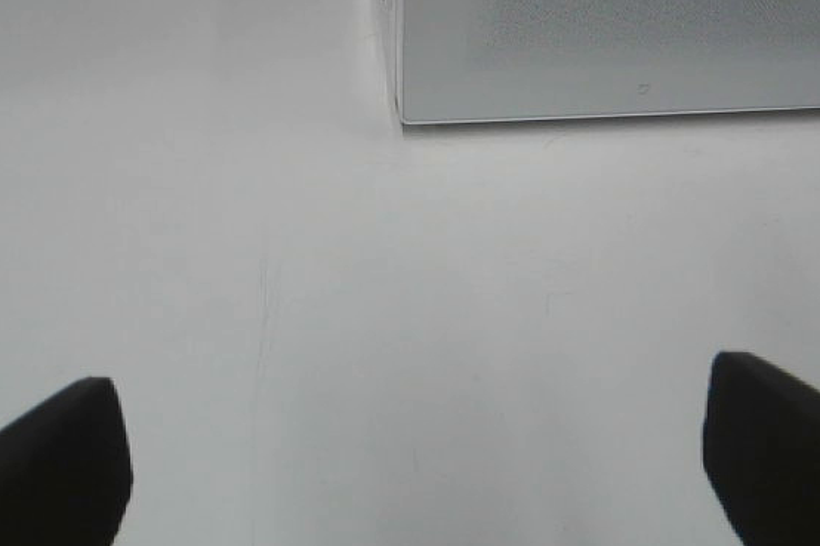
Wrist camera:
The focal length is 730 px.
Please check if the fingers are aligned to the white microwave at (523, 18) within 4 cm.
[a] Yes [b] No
[b]
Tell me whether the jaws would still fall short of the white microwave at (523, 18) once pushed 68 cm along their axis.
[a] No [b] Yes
[a]
